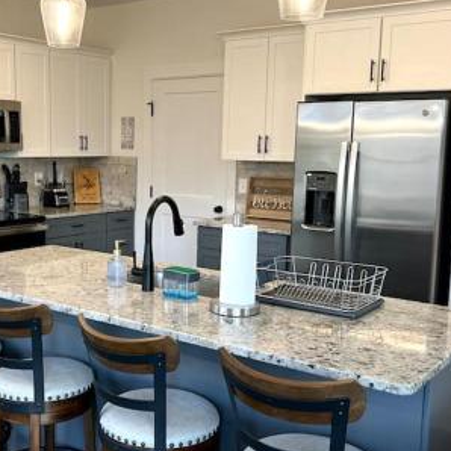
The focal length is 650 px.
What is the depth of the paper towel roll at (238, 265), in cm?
220.5
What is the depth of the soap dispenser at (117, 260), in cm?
269.9
